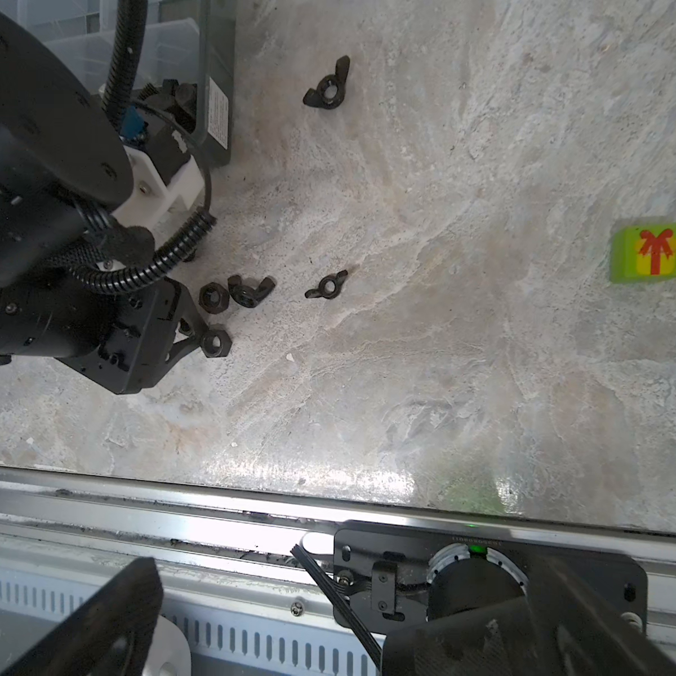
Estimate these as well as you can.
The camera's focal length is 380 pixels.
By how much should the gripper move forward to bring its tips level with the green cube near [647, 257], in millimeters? 160 millimeters.
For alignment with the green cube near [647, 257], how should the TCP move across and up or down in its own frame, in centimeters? 17.5 centimeters right, then 3.7 centimeters up.
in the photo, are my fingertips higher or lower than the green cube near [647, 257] Lower.
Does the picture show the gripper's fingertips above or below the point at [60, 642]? Above.
